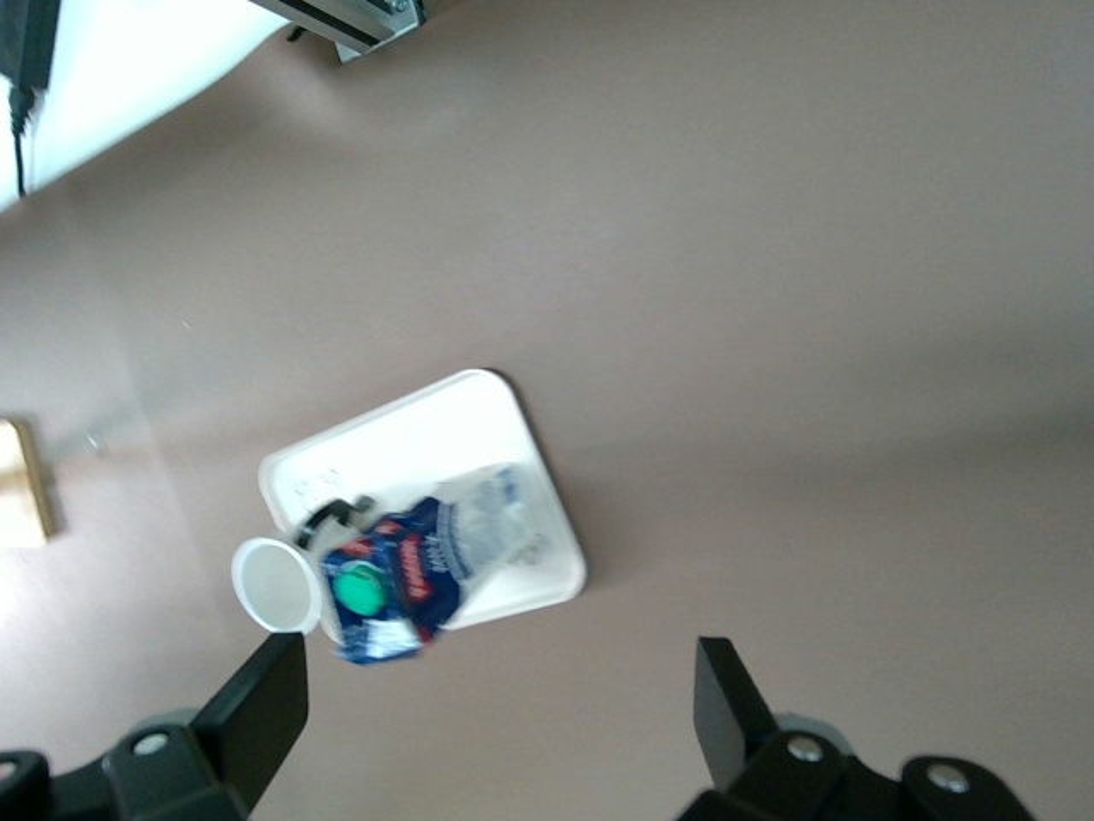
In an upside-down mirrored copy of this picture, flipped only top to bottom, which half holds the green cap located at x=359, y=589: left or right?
left
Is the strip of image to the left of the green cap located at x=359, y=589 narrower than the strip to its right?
yes
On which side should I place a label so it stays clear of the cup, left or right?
right
